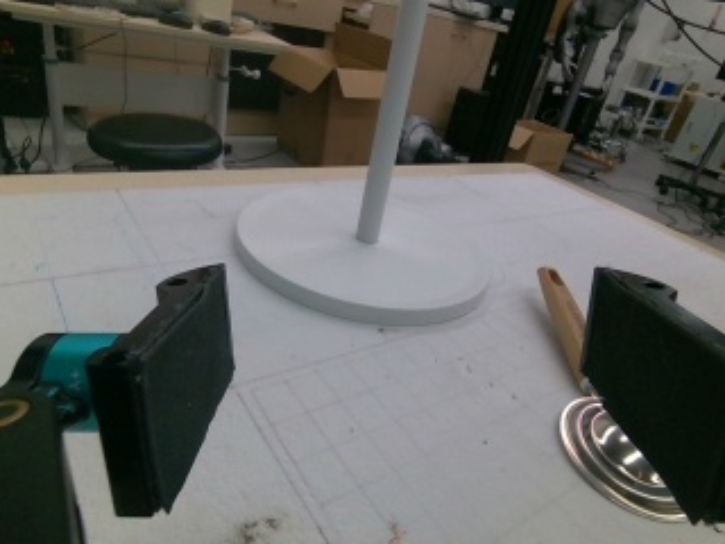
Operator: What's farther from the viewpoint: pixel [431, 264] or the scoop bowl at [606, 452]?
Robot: pixel [431, 264]
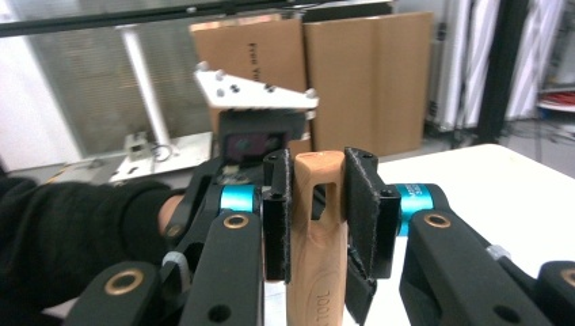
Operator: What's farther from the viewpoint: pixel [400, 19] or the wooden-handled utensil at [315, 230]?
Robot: pixel [400, 19]
